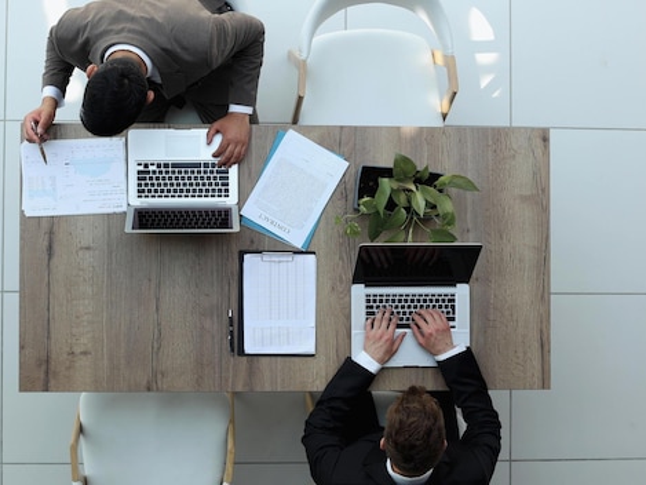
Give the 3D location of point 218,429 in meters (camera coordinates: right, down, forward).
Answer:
(-0.32, 0.58, 2.27)

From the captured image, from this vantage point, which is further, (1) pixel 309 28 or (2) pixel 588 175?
(2) pixel 588 175

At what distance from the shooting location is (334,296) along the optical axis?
7.19ft

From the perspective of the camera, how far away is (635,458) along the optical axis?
3013mm

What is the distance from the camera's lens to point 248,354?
2153 mm

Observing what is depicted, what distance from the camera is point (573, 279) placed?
9.89 feet

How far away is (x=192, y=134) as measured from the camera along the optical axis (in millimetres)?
2169

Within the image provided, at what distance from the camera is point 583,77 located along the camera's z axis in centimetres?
303

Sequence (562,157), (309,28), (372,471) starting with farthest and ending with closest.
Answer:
(562,157), (309,28), (372,471)

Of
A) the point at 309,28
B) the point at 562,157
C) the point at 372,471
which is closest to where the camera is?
the point at 372,471

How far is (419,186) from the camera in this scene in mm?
2164

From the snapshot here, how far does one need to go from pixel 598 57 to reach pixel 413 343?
5.26 feet

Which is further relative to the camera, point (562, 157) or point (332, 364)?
point (562, 157)

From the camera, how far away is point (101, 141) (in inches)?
84.9

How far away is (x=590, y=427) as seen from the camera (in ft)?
9.83

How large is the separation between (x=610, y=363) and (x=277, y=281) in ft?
5.21

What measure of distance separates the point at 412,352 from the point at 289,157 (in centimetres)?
68

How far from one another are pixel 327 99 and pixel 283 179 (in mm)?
423

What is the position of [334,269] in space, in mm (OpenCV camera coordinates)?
(32, 80, 2197)

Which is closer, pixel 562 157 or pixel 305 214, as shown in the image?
pixel 305 214

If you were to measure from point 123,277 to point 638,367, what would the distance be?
2099 millimetres

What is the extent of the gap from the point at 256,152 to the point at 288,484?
1.39 meters

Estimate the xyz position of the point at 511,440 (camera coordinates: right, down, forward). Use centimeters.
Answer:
(75, 79, 296)
